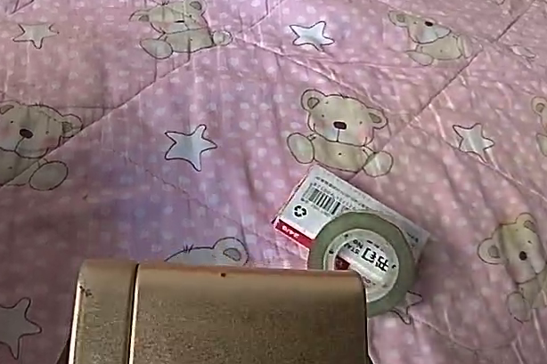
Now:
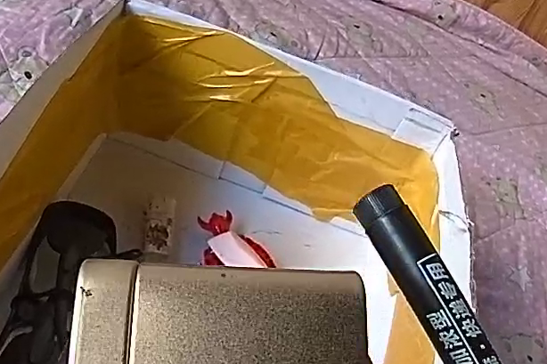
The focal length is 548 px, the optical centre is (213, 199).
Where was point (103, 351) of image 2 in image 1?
moved
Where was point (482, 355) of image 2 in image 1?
moved
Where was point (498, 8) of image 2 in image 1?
out of view
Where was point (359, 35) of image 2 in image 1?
out of view
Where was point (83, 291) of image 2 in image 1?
moved
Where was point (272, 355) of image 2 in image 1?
moved
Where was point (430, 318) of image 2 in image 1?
moved
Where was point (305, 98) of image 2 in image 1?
out of view
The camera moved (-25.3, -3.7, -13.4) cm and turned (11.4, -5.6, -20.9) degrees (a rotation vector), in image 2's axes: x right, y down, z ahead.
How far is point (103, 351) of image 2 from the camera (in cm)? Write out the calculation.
In image 1: it moved, so can't triangulate
Estimated depth ≈ 8.8 cm
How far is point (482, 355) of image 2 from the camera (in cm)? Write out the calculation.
In image 1: it moved, so can't triangulate
Estimated depth ≈ 12.3 cm
